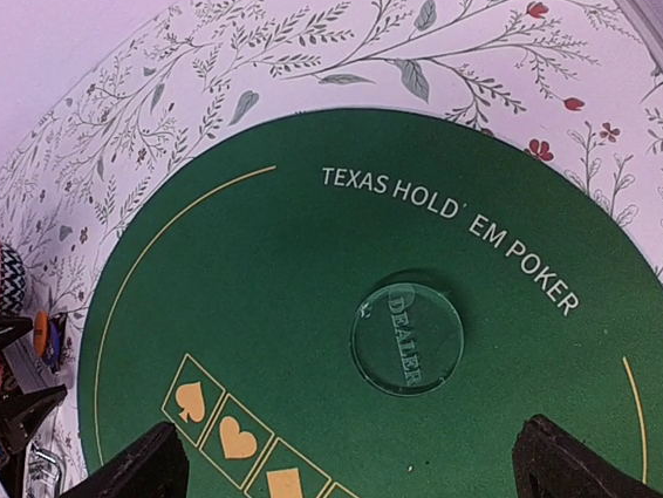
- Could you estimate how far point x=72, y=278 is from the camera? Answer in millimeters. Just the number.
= 350
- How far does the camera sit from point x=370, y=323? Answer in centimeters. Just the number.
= 21.2
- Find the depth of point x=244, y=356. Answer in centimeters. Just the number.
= 24.6
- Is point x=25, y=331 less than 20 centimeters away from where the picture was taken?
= nope
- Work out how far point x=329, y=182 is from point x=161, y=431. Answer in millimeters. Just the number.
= 180
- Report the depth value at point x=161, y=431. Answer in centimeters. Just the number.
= 8.8
